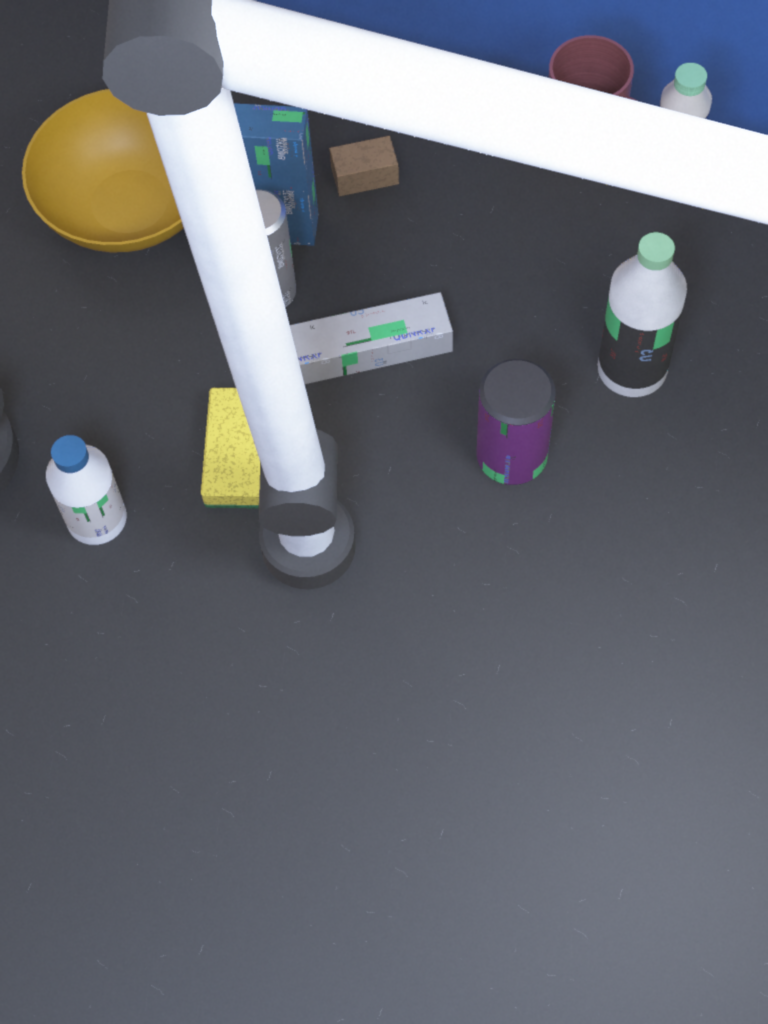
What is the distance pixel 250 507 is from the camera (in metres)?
1.546

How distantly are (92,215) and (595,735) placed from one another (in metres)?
0.725

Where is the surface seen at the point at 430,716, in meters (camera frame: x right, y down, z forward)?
(0.040, 0.177, 1.456)

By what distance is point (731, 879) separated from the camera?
54.58 inches

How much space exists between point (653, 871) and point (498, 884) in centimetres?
12.8

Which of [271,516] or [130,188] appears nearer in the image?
[271,516]

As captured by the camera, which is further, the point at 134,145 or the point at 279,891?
the point at 134,145

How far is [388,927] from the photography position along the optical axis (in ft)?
4.519

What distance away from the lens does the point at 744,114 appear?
1.896m

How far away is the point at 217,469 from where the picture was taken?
1536 millimetres

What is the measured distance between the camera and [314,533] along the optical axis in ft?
4.656

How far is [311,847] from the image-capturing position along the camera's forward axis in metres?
1.408

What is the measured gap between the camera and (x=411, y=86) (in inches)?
36.38

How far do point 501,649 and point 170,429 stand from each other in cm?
37.9

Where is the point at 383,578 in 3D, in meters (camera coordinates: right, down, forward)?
(0.000, 0.060, 1.514)

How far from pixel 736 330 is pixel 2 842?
2.702ft

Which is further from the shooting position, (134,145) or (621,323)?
(134,145)

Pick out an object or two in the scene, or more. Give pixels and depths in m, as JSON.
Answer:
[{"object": "bottle", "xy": [642, 319], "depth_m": 1.469}, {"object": "bowl", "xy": [100, 176], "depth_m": 1.712}]
